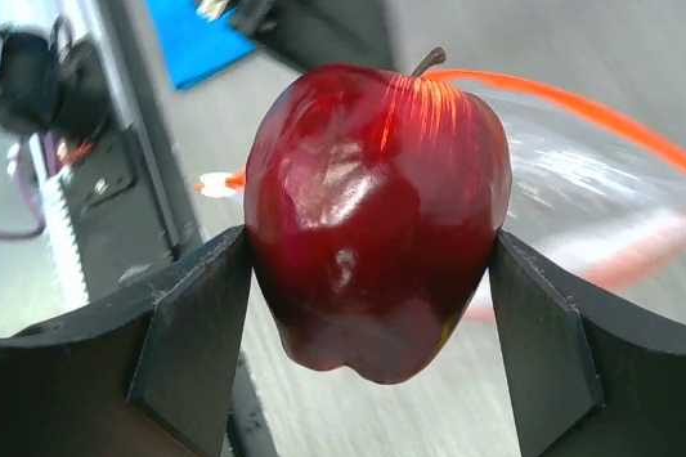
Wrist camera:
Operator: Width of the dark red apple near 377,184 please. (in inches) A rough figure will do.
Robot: 3in.
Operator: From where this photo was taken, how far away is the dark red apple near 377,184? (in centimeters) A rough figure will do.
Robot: 11cm.
